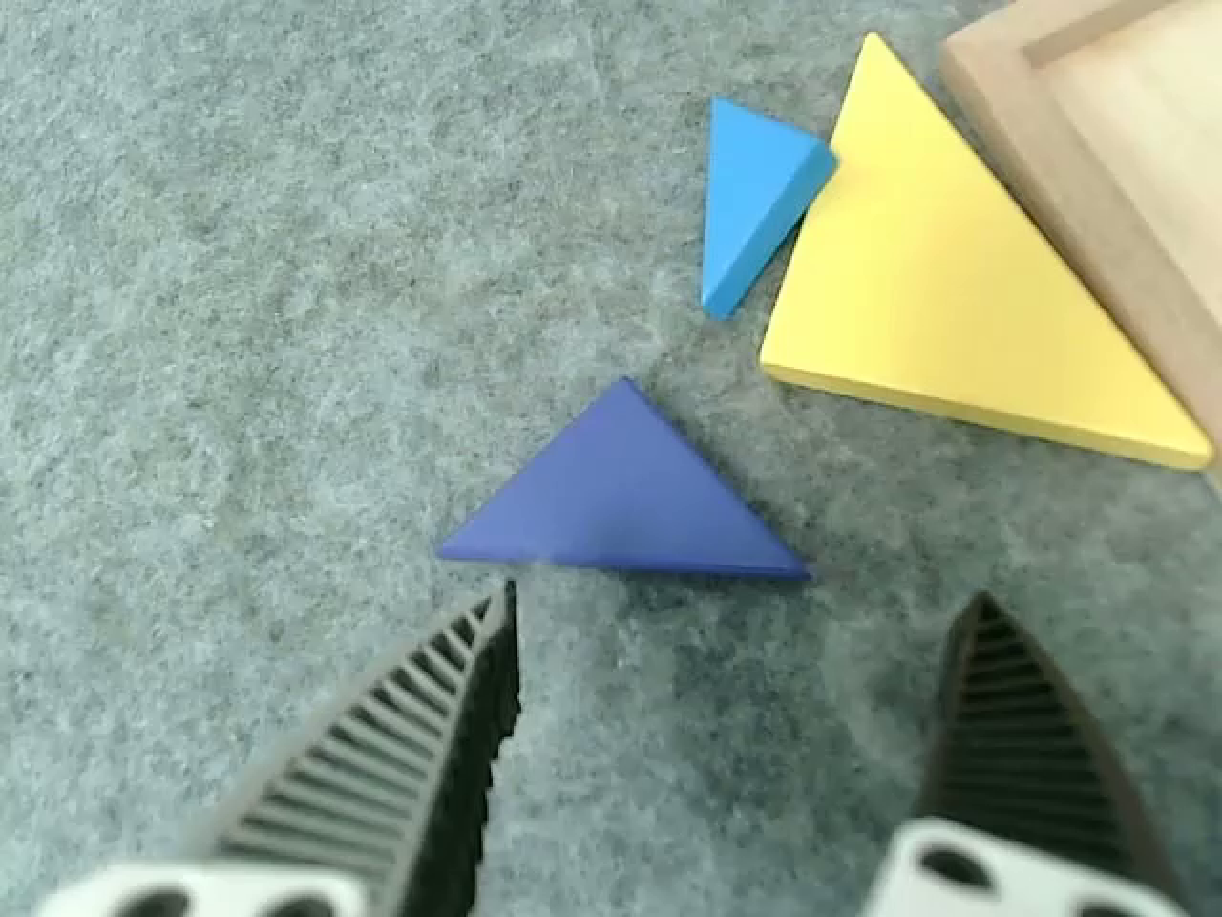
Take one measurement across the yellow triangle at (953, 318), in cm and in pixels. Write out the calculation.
Actual size ≈ 3.9 cm
Endpoints: (858, 396), (1046, 243)
Size in the image = √((1046 − 858)² + (396 − 243)²) = 242 px
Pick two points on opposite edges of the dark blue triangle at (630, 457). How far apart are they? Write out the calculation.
Actual size ≈ 3.3 cm
Endpoints: (623, 569), (635, 384)
Size in the image = √((635 − 623)² + (569 − 384)²) = 185 px
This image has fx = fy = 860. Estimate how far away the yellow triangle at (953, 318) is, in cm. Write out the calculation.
Depth = focal length × actual size ÷ size in the image = 860 × 3.9 ÷ 242 = 13.9 cm
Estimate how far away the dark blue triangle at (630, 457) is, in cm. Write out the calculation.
Depth = focal length × actual size ÷ size in the image = 860 × 3.3 ÷ 185 = 15.3 cm
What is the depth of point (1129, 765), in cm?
12.6
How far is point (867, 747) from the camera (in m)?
0.136
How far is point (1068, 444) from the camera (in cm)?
13.9
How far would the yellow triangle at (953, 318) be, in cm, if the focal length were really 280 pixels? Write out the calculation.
Depth = focal length × actual size ÷ size in the image = 280 × 3.9 ÷ 242 = 4.5 cm
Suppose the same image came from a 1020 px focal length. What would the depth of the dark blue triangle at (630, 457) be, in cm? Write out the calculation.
Depth = focal length × actual size ÷ size in the image = 1020 × 3.3 ÷ 185 = 18.2 cm
